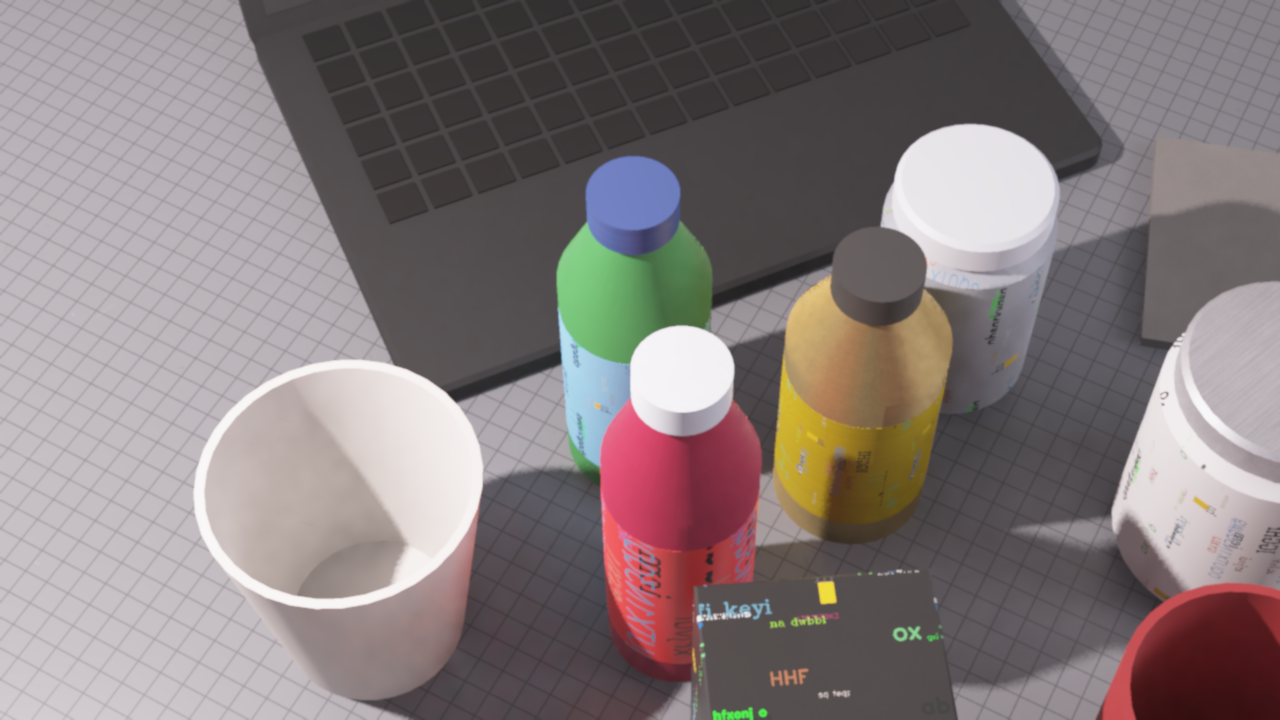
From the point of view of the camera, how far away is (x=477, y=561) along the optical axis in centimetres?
73.2

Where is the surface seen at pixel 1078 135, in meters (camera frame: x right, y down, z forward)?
(0.180, -0.092, 0.827)

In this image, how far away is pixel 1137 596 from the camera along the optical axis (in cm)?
72.2

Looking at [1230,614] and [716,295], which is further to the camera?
[716,295]

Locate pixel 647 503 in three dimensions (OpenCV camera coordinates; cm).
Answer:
(0.2, 4.4, 61.0)

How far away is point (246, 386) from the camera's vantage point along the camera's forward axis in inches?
30.53

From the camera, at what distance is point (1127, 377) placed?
2.541 feet

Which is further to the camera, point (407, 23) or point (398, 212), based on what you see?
point (407, 23)

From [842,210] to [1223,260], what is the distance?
0.15 m

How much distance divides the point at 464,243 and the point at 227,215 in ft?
0.34

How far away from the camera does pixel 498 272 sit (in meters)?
0.79

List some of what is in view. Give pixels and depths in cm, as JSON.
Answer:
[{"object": "jar", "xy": [979, 248], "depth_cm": 67.9}, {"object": "bottle", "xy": [675, 497], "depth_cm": 60.6}]

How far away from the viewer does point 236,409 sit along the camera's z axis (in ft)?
2.15

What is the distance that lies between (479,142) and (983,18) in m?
0.22

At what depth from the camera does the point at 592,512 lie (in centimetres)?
74.3

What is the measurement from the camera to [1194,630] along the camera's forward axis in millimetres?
624

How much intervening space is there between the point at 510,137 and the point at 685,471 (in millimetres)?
268

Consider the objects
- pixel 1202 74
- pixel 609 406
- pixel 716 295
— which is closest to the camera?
pixel 609 406
